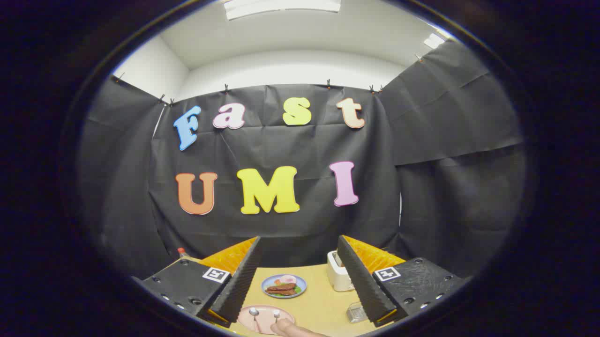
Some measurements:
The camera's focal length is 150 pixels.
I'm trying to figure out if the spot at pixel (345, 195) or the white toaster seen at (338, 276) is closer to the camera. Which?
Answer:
the white toaster seen at (338, 276)
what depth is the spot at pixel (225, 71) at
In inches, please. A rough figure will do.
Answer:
approx. 39 in
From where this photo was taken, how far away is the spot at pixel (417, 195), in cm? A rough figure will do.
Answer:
approx. 75 cm
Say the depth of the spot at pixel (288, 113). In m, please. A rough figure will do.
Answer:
approx. 0.93 m
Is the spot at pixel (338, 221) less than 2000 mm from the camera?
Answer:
yes
